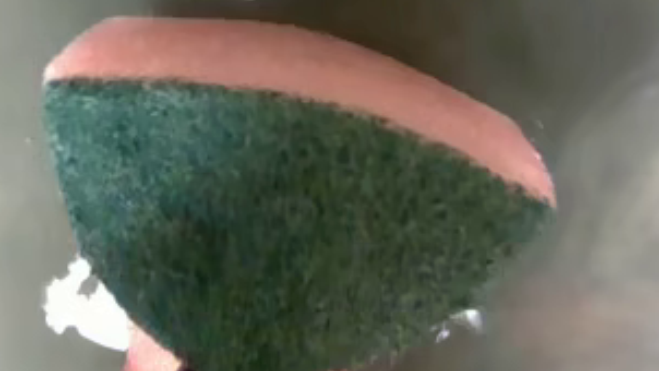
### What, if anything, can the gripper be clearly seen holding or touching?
No gripper is clearly visible in the photo, so it cannot be seen holding or touching anything.

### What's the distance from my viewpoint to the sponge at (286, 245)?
The camera's distance to the sponge at (286, 245) comes out to 0.078 m.

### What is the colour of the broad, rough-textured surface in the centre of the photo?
The broad, rough-textured surface is dark green.

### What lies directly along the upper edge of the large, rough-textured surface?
A smooth, pinkish band

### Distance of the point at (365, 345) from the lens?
The camera's distance to the point at (365, 345) comes out to 0.083 m.

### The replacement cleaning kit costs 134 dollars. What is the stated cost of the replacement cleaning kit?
134 dollars

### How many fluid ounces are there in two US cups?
There are 16 US fluid ounces in two US cups.

